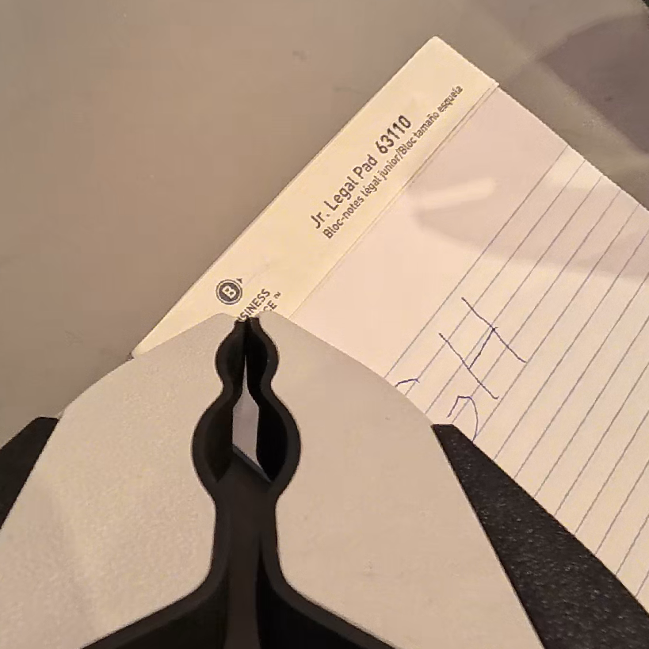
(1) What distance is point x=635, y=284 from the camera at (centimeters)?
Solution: roughly 18.8 centimeters
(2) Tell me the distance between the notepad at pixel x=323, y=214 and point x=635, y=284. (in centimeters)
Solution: roughly 8.9 centimeters
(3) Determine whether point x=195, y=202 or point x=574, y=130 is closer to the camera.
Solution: point x=195, y=202
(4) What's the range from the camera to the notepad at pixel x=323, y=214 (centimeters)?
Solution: roughly 16.9 centimeters
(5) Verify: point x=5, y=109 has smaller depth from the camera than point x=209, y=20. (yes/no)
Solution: yes
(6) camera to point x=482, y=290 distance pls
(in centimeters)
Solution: roughly 17.4 centimeters
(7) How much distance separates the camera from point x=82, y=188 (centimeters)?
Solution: roughly 15.2 centimeters
